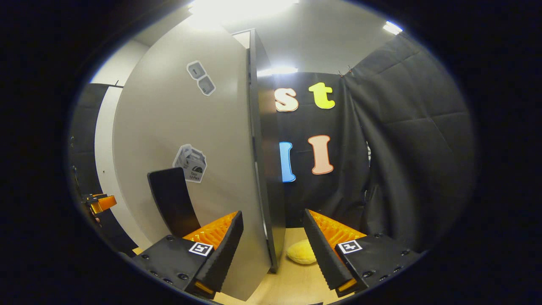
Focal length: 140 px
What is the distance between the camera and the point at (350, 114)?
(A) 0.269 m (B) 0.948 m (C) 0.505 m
(B) 0.948 m

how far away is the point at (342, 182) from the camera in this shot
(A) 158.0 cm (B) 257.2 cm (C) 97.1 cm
(C) 97.1 cm

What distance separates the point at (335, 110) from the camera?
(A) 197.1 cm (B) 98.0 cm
(B) 98.0 cm

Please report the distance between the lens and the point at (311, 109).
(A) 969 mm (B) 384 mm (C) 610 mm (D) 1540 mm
(A) 969 mm

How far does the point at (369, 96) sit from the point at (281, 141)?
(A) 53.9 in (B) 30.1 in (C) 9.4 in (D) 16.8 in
(B) 30.1 in

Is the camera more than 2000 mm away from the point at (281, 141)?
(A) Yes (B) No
(B) No

